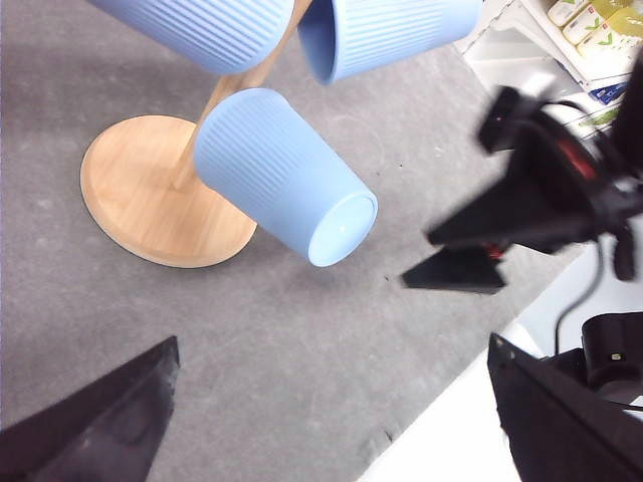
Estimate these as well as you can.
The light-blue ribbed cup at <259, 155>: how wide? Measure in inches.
2.7 in
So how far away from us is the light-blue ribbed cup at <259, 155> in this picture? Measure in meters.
0.271 m
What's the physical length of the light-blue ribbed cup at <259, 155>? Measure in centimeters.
12.8 cm
